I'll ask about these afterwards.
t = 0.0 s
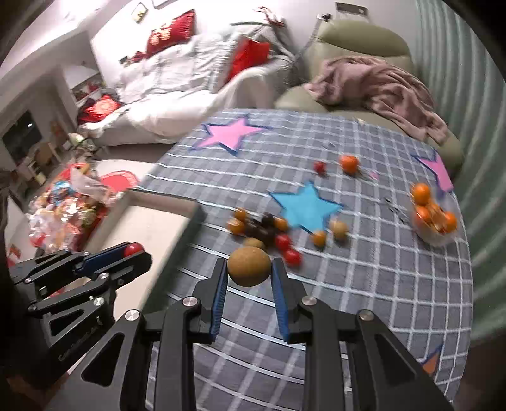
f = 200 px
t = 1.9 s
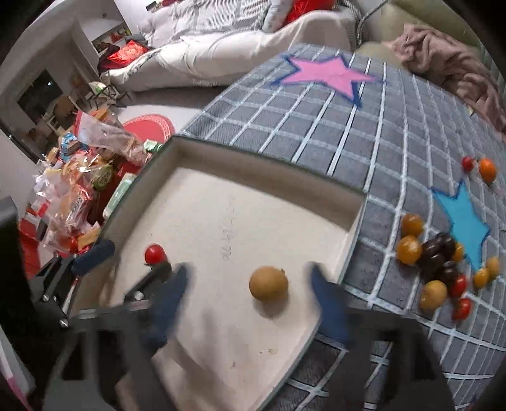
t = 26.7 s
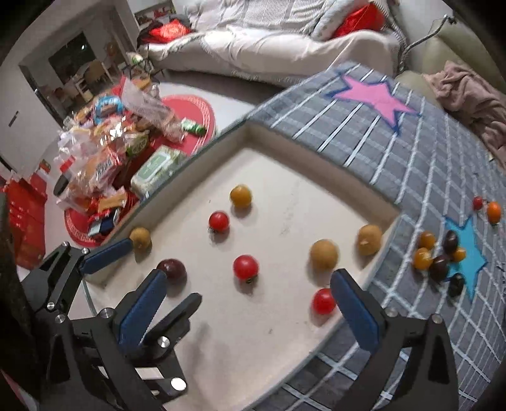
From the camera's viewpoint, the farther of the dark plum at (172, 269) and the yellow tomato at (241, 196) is the yellow tomato.
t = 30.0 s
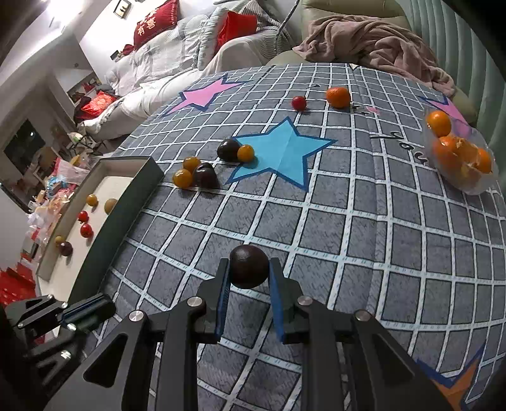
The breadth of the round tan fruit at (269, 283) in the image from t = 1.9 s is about 2.6 cm.
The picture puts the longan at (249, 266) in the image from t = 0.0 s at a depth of 10.6 cm.
